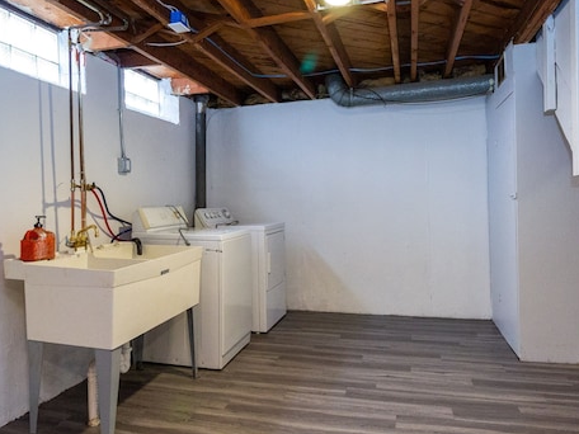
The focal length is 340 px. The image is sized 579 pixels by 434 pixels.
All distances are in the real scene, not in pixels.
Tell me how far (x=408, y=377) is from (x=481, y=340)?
87 cm

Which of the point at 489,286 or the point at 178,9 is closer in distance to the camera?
the point at 178,9

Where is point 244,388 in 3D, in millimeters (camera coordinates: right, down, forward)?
(-252, 1033, 2136)

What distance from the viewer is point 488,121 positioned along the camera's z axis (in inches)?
111

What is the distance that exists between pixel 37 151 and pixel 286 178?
6.56ft

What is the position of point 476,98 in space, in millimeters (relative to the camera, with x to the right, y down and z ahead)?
(1707, -1080, 2872)

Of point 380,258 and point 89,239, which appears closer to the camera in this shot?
point 89,239

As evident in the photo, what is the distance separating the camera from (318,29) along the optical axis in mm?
2233

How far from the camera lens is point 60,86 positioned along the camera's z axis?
2.20 m

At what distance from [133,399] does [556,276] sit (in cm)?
275

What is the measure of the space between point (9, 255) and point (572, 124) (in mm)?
3007

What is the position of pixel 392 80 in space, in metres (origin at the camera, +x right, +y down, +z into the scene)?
(1.00, -1.31, 3.13)

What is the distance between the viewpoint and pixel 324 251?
342cm

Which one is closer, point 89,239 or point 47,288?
point 47,288

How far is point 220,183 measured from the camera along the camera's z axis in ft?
12.4

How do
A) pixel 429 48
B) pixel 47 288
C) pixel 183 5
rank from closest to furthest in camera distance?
pixel 47 288, pixel 183 5, pixel 429 48

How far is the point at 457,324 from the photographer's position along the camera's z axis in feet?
9.47

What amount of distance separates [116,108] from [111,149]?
303 mm

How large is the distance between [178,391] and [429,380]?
5.04ft

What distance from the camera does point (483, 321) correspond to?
2.90 m

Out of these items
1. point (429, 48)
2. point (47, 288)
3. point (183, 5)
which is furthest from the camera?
point (429, 48)

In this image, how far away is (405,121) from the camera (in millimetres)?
3101

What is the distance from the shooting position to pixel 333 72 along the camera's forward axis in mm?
3139
